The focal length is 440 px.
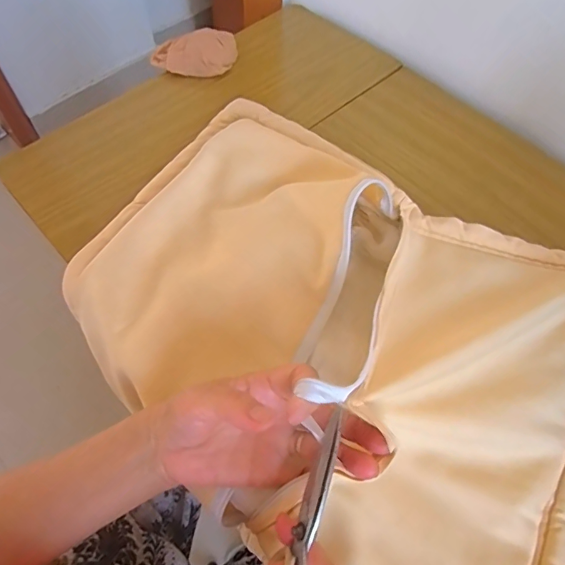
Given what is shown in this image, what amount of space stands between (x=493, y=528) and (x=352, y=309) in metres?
0.170

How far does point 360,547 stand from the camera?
26.5cm

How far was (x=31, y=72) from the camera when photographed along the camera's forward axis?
1.543m

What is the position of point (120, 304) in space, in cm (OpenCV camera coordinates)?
(-13.0, 1.7, 34.7)

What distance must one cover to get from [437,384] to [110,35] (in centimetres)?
184.7

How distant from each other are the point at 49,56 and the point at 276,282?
1.766 metres

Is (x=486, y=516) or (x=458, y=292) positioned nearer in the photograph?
(x=486, y=516)

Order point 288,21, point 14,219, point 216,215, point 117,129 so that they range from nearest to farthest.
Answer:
1. point 216,215
2. point 117,129
3. point 288,21
4. point 14,219

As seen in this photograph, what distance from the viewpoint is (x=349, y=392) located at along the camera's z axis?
0.248 metres

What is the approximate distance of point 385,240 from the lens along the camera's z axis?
1.222 feet

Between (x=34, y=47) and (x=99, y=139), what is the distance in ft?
4.803

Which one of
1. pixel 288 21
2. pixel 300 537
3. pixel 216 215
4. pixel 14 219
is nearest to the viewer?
pixel 300 537

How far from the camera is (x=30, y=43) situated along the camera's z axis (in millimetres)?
1524

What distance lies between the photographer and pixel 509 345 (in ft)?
1.035

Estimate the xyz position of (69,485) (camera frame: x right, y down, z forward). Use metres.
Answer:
(-0.140, 0.133, 0.276)

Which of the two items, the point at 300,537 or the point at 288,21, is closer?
the point at 300,537

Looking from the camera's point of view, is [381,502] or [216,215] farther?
[216,215]

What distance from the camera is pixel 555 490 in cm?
29.5

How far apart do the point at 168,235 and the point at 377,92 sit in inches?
11.29

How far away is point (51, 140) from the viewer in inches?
17.78

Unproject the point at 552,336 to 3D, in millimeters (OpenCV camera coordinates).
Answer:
(201, 41, 340)

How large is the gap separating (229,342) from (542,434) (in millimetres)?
223

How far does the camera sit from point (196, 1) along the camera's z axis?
1660mm
